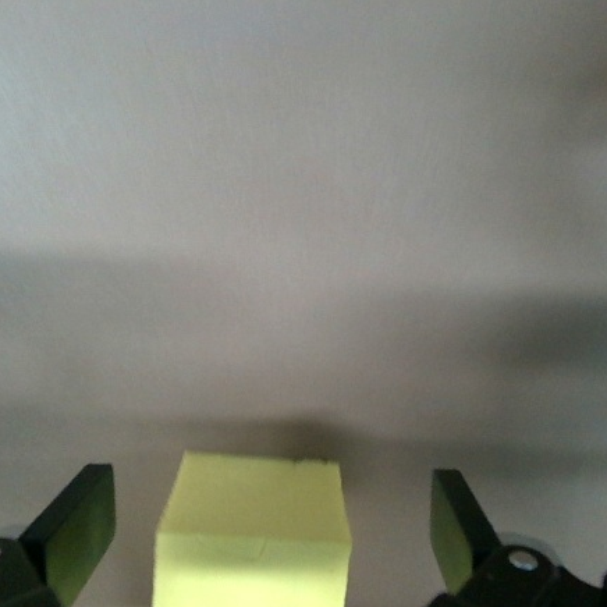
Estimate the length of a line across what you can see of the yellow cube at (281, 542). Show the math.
Physical size: about 6.1 cm
Edge pixels: (156, 535), (351, 546)
Apparent size = sqrt((351 - 156)^2 + (546 - 535)^2) = 195 px
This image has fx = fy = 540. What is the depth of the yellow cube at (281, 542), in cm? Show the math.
Distance = focal length * physical size / apparent size = 540 * 6.1 / 195 = 16.9 cm
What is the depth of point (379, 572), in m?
0.23
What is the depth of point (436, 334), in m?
0.22
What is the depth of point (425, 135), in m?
0.21
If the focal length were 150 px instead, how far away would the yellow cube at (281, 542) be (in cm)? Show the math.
Distance = focal length * physical size / apparent size = 150 * 6.1 / 195 = 4.7 cm
